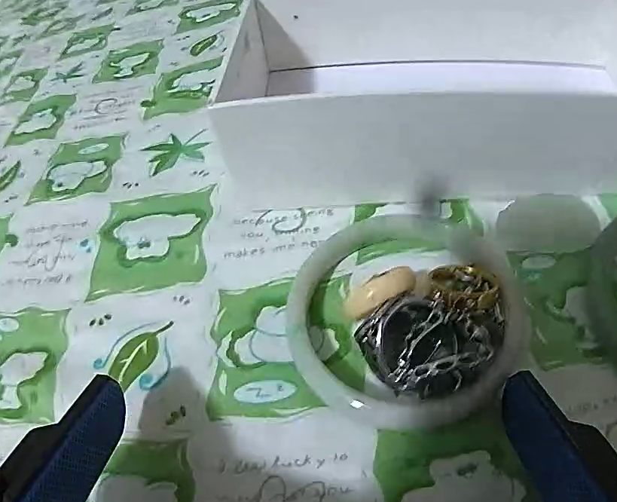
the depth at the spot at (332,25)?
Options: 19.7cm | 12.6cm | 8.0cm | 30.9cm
19.7cm
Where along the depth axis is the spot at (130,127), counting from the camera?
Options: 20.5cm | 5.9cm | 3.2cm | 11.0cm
20.5cm
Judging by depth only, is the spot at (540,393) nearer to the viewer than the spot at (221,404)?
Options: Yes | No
Yes
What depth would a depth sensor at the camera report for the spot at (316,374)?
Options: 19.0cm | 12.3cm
12.3cm
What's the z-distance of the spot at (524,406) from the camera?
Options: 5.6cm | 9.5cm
9.5cm
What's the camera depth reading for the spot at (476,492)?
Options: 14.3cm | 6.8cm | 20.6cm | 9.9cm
9.9cm
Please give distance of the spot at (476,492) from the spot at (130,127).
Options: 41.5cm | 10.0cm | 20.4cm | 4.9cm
20.4cm
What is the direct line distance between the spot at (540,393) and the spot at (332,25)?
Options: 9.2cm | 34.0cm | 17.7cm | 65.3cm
17.7cm
